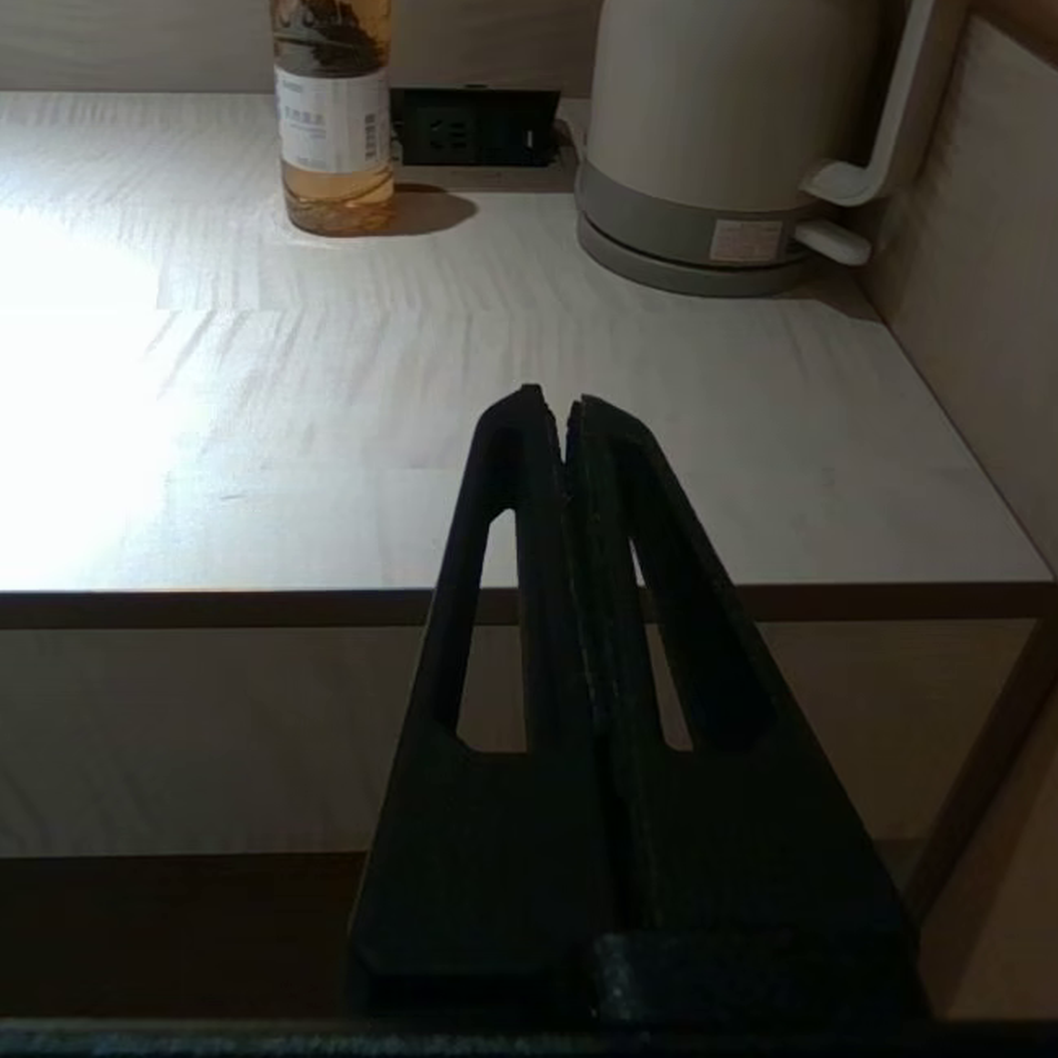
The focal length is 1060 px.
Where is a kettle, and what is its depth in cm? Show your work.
Position in the image: (739, 20)
Edges: (598, 63), (935, 113)
Size in the image = √((935 − 598)² + (113 − 63)²) = 341 px
Physical size ≈ 16.6 cm
Distance from the camera = focal length × physical size / size in the image = 1060 × 16.6 / 341 = 51.6 cm
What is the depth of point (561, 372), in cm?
49.5
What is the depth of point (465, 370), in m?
0.493
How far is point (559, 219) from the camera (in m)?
0.622
